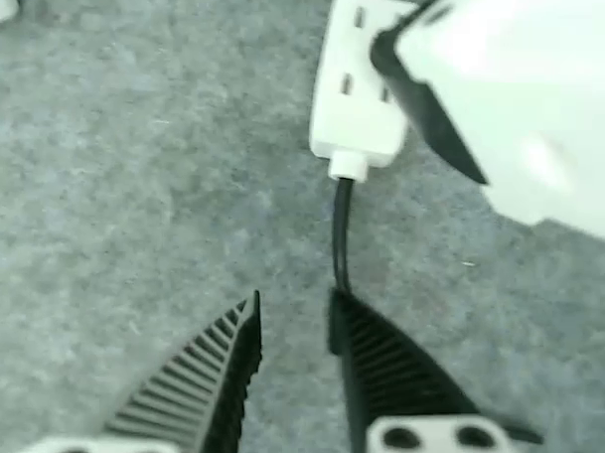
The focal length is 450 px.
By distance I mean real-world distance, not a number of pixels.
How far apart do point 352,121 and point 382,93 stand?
0.041 feet

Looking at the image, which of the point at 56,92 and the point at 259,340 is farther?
the point at 56,92

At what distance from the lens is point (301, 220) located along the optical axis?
6.00 inches

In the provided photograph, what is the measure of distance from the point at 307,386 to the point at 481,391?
0.06 metres

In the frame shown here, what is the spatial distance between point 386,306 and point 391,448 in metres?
0.09

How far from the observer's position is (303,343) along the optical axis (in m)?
0.15

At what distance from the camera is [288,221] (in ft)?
0.50

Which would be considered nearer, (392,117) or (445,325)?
(392,117)

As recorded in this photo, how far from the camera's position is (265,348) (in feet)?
0.49

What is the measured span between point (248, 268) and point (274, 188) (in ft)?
0.09

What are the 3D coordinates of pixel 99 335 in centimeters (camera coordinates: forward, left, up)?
(14.5, 6.5, -3.5)

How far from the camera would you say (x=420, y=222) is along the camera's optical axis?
15.6 centimetres

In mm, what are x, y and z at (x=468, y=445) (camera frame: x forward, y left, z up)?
(72, -27, -35)

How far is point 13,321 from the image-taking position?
0.14 metres

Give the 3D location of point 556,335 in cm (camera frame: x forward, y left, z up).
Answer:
(16.0, -9.0, -3.9)

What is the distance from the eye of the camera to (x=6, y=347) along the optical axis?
0.465 ft

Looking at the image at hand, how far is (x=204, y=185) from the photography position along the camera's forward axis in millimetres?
150

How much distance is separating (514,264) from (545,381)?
4.3cm

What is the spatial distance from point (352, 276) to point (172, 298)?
0.06 metres

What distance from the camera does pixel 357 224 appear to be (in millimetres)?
154

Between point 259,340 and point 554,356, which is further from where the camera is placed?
point 554,356
